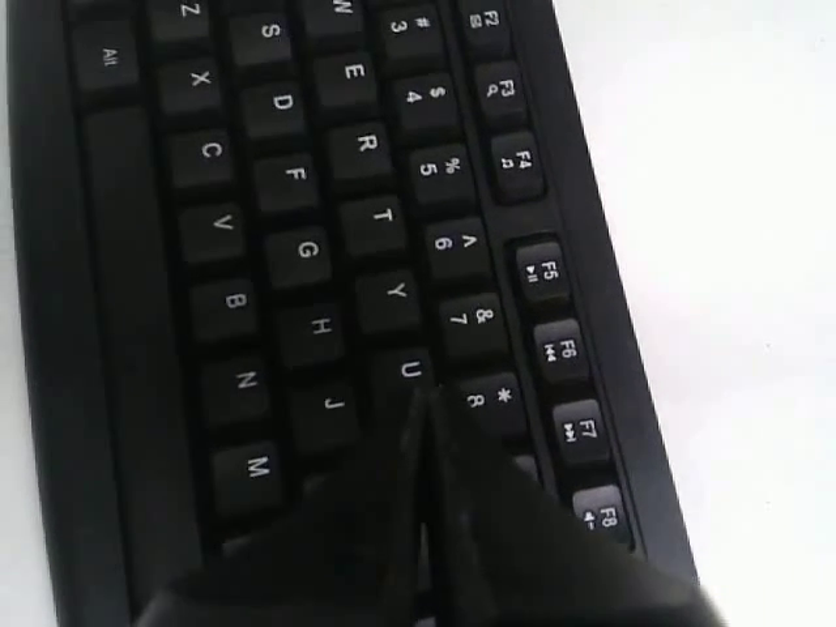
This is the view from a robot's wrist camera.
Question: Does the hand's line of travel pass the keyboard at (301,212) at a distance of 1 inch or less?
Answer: No.

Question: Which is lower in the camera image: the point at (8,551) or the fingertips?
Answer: The point at (8,551).

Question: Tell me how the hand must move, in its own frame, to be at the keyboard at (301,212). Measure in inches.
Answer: 1.2 inches left / 1.4 inches up / 2.1 inches forward.

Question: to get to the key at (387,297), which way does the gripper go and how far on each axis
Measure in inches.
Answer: 0.3 inches left / 0.7 inches up / 1.7 inches forward.

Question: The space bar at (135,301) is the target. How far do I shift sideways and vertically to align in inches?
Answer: 2.7 inches left / 0.7 inches up.

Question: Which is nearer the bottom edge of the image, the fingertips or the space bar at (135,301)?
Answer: The fingertips.

